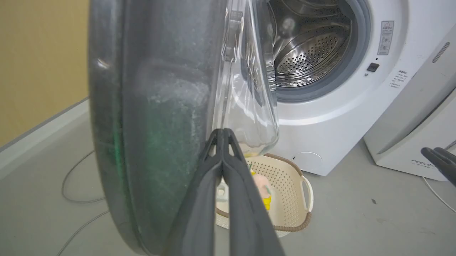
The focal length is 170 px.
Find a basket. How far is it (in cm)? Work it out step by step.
Position in the image: (290, 212)
Opposite edges: (271, 154), (301, 229)
Span in the image = sqrt((301 - 271)^2 + (229 - 154)^2) = 81 px
True span ≈ 23.7 cm
Depth = focal length * true span / span in the image = 170 * 23.7 / 81 = 49.7 cm
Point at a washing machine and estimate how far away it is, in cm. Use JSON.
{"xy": [349, 59], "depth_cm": 45.0}
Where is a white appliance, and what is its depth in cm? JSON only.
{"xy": [415, 125], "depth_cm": 67.2}
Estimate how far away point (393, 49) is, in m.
0.40
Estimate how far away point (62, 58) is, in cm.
68.4
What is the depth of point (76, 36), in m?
0.71
